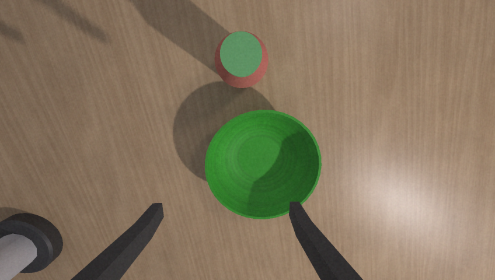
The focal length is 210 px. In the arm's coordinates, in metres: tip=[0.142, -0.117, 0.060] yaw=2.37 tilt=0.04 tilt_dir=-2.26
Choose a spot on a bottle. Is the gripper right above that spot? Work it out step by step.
Bottle: pixel (241, 59)
Spot straight below the gripper: (235, 143)
Offset right in the picture ≈ 0.008 m
Offset up in the picture ≈ 0.092 m
Picture right, in the arm's axes = (cos(yaw), sin(yaw)) = (cos(2.37), sin(2.37)) = (-0.717, 0.697)
Picture up, in the arm's axes = (-sin(yaw), cos(yaw)) = (-0.697, -0.717)
Move = offset right × picture right + offset up × picture up = 0.008 × (-0.717, 0.697) + 0.092 × (-0.697, -0.717) = (-0.070, -0.060) m
Goal = tip + move = (0.142, -0.117) + (-0.070, -0.060) = (0.072, -0.177) m
Distance to move = √((-0.070)² + (-0.060)²) = 0.092 m
Lined up (within 0.02 m)? 0.092 ≥ 0.02, so no
